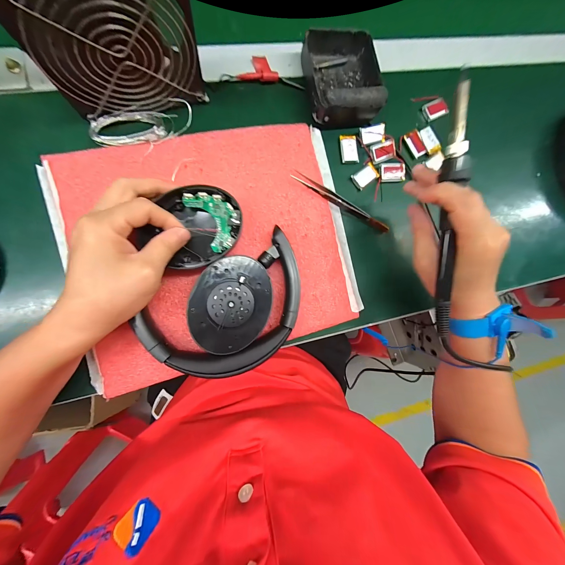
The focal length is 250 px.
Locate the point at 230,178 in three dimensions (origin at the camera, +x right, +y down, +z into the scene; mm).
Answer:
(-55, -109, 258)

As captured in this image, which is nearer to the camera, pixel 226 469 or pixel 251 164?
pixel 226 469

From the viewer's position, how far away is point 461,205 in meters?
0.18

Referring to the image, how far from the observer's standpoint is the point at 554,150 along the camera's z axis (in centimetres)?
34.4

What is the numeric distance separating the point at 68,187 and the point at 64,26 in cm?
11.8

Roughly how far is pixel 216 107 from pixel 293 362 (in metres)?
0.36

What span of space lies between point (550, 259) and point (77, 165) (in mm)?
579

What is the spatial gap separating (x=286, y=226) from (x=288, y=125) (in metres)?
0.11

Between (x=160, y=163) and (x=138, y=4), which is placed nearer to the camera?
(x=138, y=4)

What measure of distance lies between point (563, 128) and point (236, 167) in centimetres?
44.8

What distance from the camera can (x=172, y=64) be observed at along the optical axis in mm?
215

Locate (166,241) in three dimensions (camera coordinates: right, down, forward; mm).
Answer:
(-96, -34, 204)

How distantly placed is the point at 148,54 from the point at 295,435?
354mm

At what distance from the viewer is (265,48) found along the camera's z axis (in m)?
0.28

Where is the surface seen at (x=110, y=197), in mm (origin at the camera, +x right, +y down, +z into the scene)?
(-132, -65, 188)

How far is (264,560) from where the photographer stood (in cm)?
13.6

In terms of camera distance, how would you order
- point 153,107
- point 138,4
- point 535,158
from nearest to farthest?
point 138,4
point 153,107
point 535,158

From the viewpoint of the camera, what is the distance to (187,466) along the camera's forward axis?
20.8 centimetres

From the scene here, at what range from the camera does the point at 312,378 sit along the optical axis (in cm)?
39.1

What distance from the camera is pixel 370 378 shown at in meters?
0.80

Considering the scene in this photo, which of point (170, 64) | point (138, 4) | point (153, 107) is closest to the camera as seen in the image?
point (138, 4)

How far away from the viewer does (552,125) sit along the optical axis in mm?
339

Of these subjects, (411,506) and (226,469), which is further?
(226,469)
